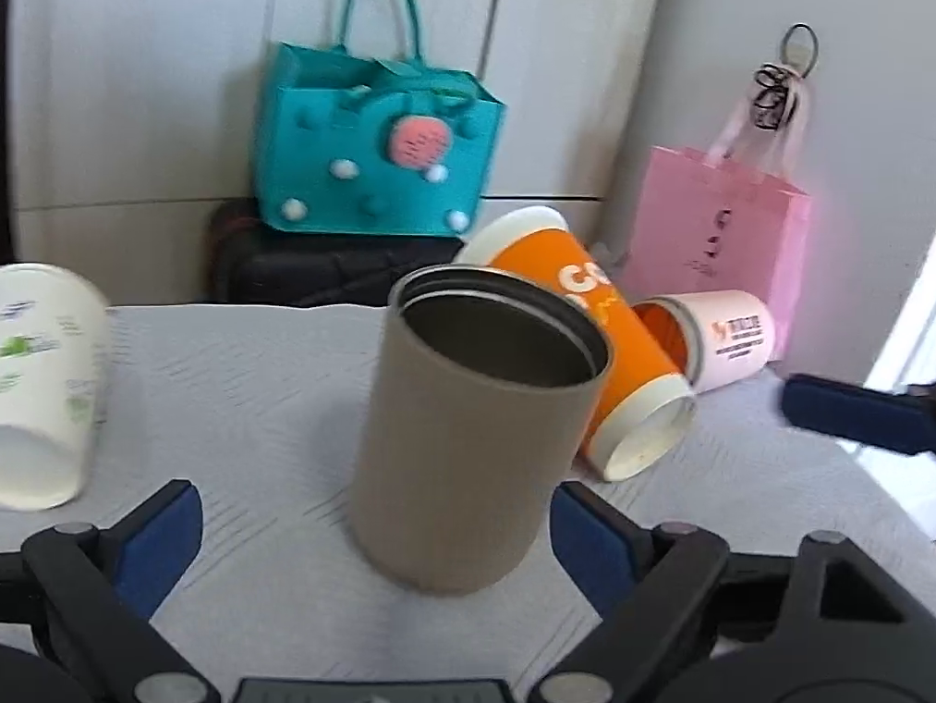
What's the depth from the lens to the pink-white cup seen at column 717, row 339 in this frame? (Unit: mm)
364 millimetres
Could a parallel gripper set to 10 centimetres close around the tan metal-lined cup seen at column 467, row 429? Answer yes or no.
yes
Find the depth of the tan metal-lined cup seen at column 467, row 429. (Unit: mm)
203 millimetres
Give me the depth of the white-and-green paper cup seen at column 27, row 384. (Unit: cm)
22.8 centimetres
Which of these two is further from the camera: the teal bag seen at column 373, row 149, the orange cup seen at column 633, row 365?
the teal bag
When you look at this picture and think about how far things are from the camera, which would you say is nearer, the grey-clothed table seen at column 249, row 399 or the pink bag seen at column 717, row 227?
the grey-clothed table
